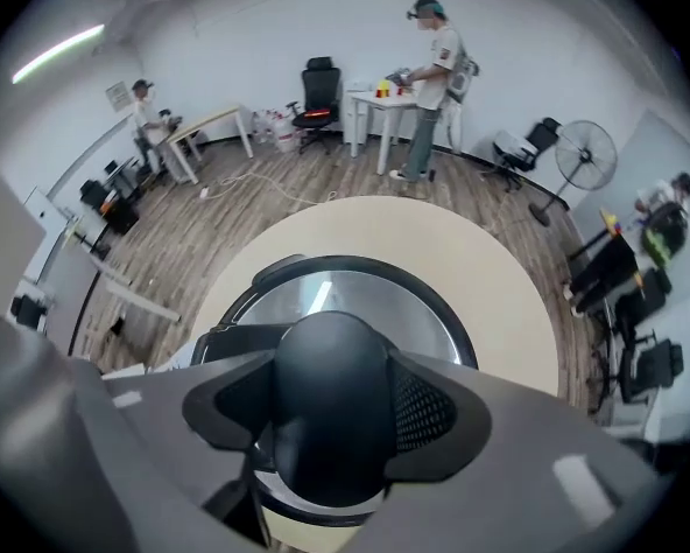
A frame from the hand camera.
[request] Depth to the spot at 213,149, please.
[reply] ~253.3 cm
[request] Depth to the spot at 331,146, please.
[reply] ~219.7 cm
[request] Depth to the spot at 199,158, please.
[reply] ~231.4 cm
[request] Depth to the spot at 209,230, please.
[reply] ~151.8 cm
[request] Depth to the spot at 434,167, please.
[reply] ~195.8 cm
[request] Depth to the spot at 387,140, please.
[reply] ~144.4 cm
